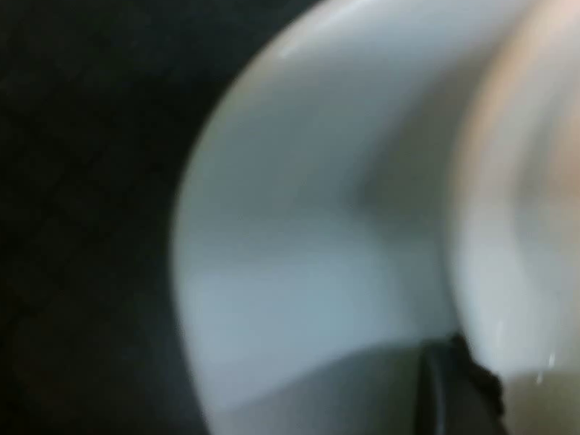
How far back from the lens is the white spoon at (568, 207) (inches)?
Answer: 4.6 in
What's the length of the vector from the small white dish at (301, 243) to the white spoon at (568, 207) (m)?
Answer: 0.048 m
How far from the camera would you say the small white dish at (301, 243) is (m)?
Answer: 0.122 m
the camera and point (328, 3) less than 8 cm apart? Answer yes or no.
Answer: no
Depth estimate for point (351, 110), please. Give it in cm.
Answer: 11.5 cm
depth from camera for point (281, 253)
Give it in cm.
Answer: 12.3 cm
